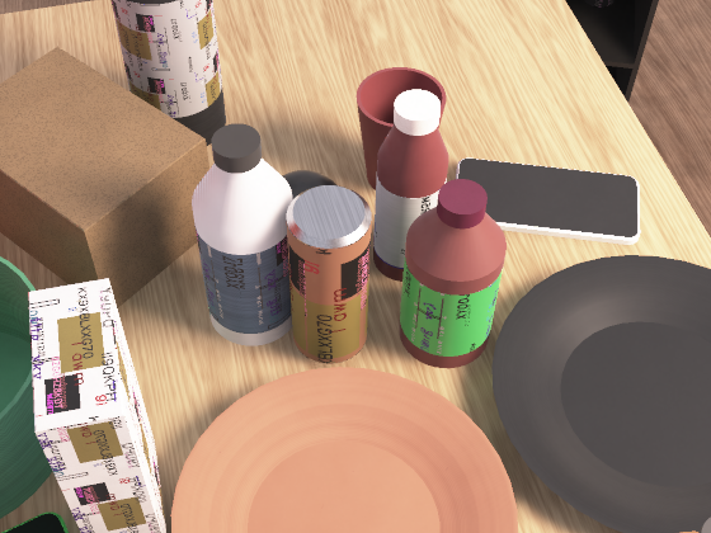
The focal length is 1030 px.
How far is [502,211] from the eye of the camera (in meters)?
0.808

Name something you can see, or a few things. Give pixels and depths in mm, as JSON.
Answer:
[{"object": "phone", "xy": [558, 201], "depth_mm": 815}, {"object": "bottle", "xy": [406, 177], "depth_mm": 688}, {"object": "box", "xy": [97, 425], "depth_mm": 493}]

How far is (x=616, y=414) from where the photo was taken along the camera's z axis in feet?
2.292

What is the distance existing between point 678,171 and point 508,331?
1.580 m

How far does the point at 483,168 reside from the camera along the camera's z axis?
837mm

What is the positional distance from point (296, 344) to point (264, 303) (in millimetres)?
45

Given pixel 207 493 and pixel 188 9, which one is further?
pixel 188 9

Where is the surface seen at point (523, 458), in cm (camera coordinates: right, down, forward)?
(10.7, 12.3, 65.7)

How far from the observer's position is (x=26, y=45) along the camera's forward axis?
942 millimetres

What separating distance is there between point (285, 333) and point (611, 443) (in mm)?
237

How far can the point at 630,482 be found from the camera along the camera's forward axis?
0.664 metres

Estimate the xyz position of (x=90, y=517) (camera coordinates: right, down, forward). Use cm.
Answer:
(-14.7, 13.9, 56.2)

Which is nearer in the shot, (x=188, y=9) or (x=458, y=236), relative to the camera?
(x=458, y=236)

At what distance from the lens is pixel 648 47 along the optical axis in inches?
95.66

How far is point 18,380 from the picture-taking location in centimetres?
70.7

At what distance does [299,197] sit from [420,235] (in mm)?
81

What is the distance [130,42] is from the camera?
0.775 meters
